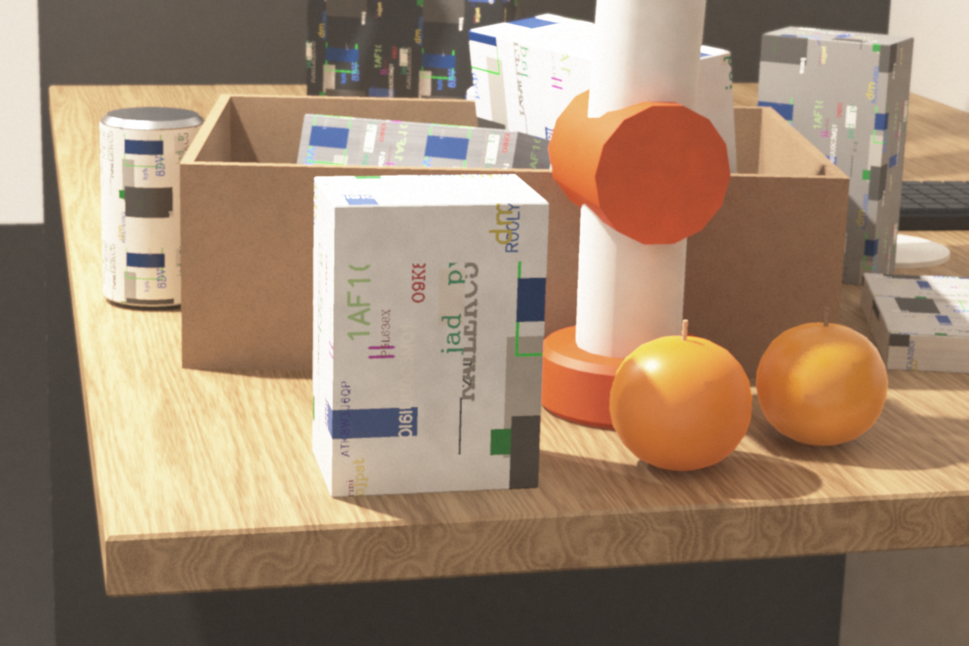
The box at (x=428, y=333) and the can at (x=143, y=203): distance? Measure in meters. Answer in JSON. Answer: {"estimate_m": 0.37}
Checking: how far is the surface at (x=43, y=125) from my camera right now? Measure in meters. Answer in JSON. Answer: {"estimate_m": 2.19}
I'm trying to figure out if the surface at (x=906, y=10) or the surface at (x=830, y=473) is closer to the camera. Which? Answer in JSON. Answer: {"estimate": "surface at (x=830, y=473)"}
closer one? the box at (x=428, y=333) / the can at (x=143, y=203)
Answer in JSON. Answer: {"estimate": "box"}
The surface at (x=687, y=349) is how far from the camera? Measure in meters. Answer in JSON. Answer: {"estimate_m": 0.99}
the surface at (x=531, y=206) or the surface at (x=223, y=35) nearer to camera
Answer in JSON. Answer: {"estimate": "surface at (x=531, y=206)"}
Are the camera and the surface at (x=73, y=389) separated by more than 3.5 metres? Answer in JSON. Answer: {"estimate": false}
distance from the surface at (x=687, y=349) to the surface at (x=830, y=473)? Measure in meters. Answer in JSON. Answer: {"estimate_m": 0.10}
